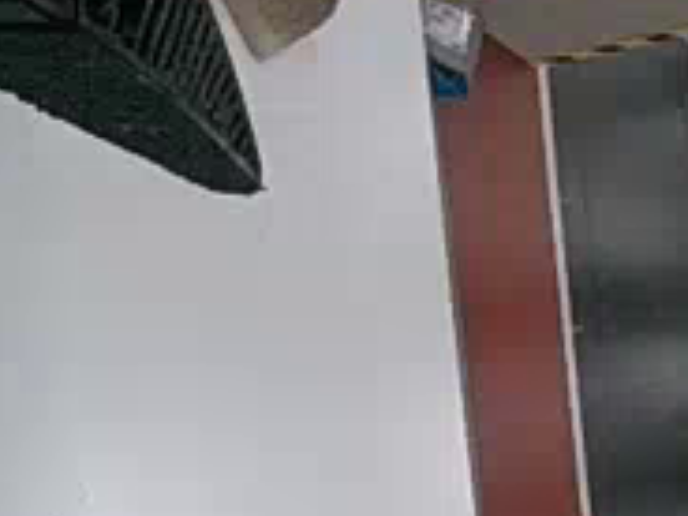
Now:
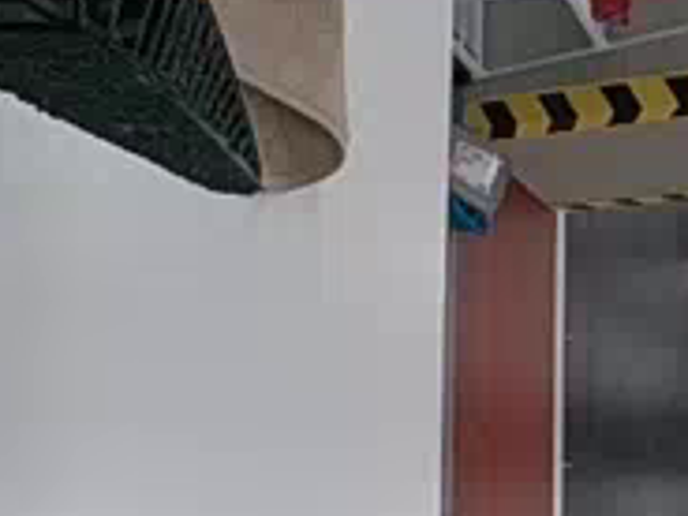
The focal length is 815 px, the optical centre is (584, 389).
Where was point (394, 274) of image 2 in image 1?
[378, 110]
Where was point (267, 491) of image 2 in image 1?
[284, 330]
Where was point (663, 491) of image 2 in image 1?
[675, 349]
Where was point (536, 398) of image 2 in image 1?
[538, 265]
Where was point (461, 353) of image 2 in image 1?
[457, 225]
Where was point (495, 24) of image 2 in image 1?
out of view
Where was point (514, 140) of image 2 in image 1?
out of view
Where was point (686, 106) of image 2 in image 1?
out of view
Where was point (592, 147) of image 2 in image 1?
out of view
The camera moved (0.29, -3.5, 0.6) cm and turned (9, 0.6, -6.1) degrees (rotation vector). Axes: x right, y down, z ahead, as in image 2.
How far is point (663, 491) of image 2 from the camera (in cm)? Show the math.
Same point in image 1: (675, 349)
Lens distortion: small
Corrected for the turn = (675, 349) rotated by (-9, -0.6, 6.1) degrees = (664, 487)
Shift in y = 487 − 491 = -4 px, too small to triangulate
Depth ≈ 499.8 cm
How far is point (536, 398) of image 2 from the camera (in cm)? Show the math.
Same point in image 1: (538, 265)
Lens distortion: small
Corrected for the turn = (538, 265) rotated by (-9, -0.6, 6.1) degrees = (537, 389)
Shift in y = 389 − 398 = -9 px, too small to triangulate
Depth ≈ 299.1 cm
